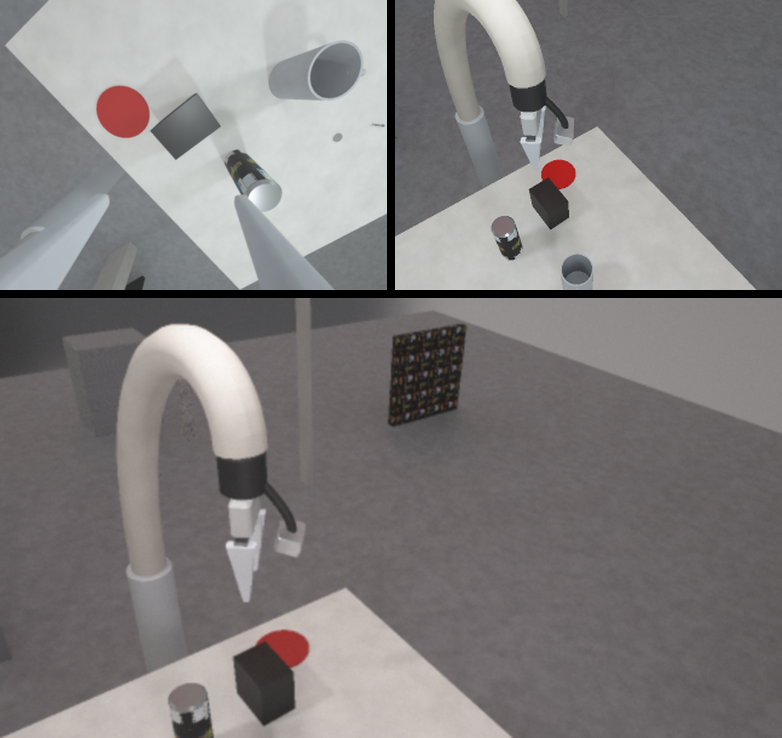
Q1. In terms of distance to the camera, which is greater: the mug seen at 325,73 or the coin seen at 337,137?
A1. the coin

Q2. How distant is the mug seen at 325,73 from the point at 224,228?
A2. 15.0in

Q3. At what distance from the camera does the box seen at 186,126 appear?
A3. 9.2in

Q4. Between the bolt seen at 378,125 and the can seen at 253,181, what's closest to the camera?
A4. the can

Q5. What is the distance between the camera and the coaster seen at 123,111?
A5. 11.9in

